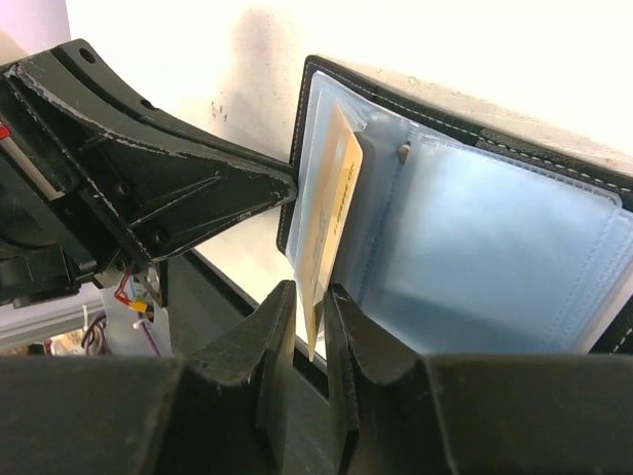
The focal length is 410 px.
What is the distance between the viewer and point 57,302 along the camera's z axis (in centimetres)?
70.5

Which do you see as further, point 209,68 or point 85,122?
point 209,68

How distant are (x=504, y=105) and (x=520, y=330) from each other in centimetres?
6.7

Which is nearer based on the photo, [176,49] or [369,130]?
[369,130]

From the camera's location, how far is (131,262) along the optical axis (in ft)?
0.64

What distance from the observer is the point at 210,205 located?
0.643ft

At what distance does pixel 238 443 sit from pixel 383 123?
115mm

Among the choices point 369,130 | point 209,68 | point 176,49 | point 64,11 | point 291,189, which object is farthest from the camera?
point 64,11

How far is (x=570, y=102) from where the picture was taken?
0.348ft

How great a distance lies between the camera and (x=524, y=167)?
110 millimetres

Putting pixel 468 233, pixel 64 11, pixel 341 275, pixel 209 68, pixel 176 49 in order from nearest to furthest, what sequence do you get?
pixel 468 233, pixel 341 275, pixel 209 68, pixel 176 49, pixel 64 11

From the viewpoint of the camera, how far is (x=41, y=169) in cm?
16.4

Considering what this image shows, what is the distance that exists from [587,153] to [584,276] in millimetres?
32

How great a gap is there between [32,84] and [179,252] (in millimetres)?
91

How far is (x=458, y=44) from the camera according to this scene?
0.13 metres

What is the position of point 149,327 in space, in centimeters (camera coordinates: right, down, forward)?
(-21.2, 11.4, 51.2)

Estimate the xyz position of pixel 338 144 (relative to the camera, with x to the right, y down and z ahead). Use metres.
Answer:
(0.008, -0.032, 0.140)

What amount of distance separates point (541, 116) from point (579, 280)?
46 millimetres

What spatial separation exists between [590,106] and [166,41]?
0.983ft

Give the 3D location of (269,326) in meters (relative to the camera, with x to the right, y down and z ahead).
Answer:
(-0.011, 0.021, 0.097)

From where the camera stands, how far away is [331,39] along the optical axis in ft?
0.56

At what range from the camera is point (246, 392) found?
1.77 inches

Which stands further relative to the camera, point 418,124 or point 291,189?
point 291,189
